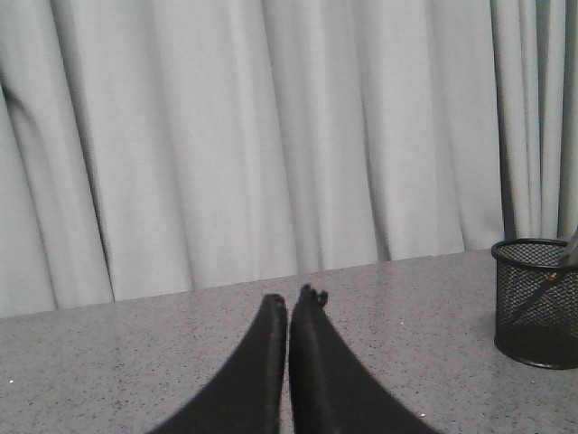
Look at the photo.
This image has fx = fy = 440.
Input: Please identify which of the surface at [231, 90] and the surface at [465, 418] is nearest the camera. Answer in a sentence.
Output: The surface at [465, 418] is closer.
Input: Please identify which of the surface at [158, 201] and the surface at [461, 57] is nearest the camera. Answer in a sentence.
Output: The surface at [158, 201] is closer.
Input: Please identify which of the surface at [80, 29] and the surface at [288, 207] is nearest the camera. Answer in a sentence.
Output: The surface at [80, 29] is closer.
Input: Depth estimate for the surface at [262, 94], please. [m] Answer in a sentence.
Output: The surface at [262, 94] sits about 0.597 m away.
Input: distance between the surface at [461, 57] and the surface at [465, 418]? [m] Tell me briefly.
Output: Somewhere around 0.557 m.
Input: How much distance lies between the surface at [158, 201] and the surface at [288, 207], point to point? [m] Tell me briefly.
Output: Straight line: 0.181 m.
